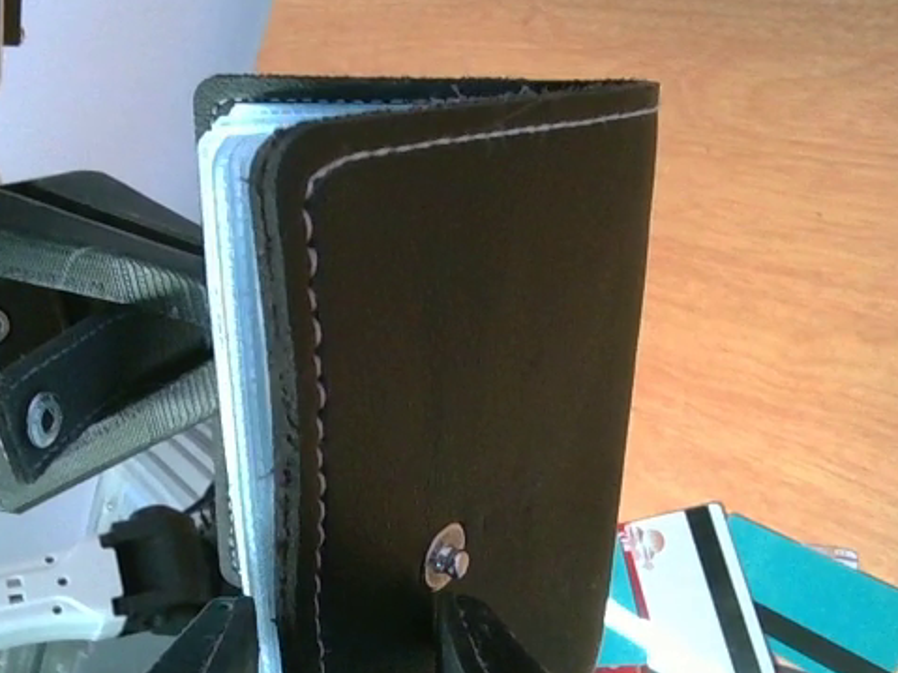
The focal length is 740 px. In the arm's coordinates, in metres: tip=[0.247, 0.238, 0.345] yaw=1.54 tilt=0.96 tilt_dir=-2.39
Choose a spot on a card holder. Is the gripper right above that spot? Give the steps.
Card holder: pixel (452, 239)
Going straight down, the gripper lands at: (884, 540)
Gap right in the image: about 0.026 m (measured parallel to the ground, though from here the point appears left of the landing spot)
Gap up in the image: about 0.045 m
Image right, in the arm's axes = (cos(yaw), sin(yaw)) = (cos(1.54), sin(1.54)) = (0.031, 1.000)
Image up, in the arm's axes = (-sin(yaw), cos(yaw)) = (-1.000, 0.031)
Move = gap right * image right + gap up * image up = 0.026 * (0.031, 1.000) + 0.045 * (-1.000, 0.031) = (-0.044, 0.027) m
Goal = tip + move = (0.247, 0.238) + (-0.044, 0.027) = (0.203, 0.265) m
Length of the move = sqrt((-0.044)^2 + 0.027^2) = 0.052 m
Lined up (within 0.02 m)? 0.052 >= 0.02, so no
